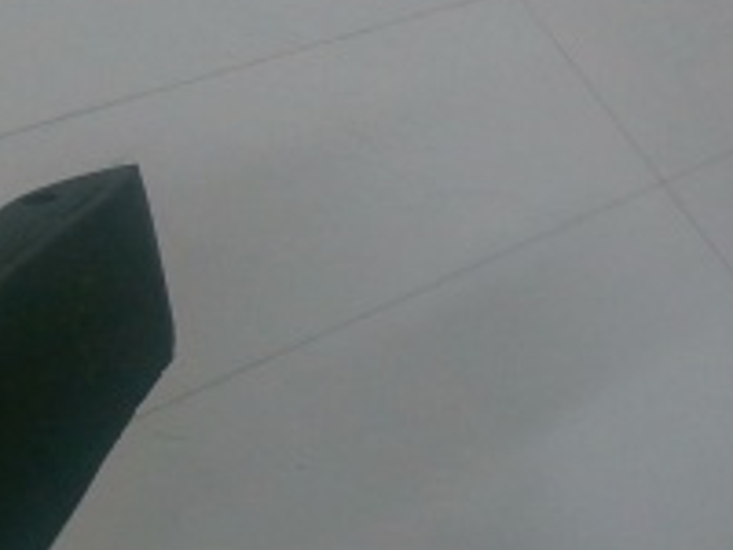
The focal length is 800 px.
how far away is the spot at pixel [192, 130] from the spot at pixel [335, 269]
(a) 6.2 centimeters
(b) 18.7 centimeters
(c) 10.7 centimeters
a
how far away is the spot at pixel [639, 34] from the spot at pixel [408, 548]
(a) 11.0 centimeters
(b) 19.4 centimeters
b
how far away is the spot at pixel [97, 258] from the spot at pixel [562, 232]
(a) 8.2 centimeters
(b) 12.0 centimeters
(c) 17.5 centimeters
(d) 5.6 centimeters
c
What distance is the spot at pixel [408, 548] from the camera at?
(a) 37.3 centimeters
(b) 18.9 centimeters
b
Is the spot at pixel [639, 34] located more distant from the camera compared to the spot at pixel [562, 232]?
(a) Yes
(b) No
a
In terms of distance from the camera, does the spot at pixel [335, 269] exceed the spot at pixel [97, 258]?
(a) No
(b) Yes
b
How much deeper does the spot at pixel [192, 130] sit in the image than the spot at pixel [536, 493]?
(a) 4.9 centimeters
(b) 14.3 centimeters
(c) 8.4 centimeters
a
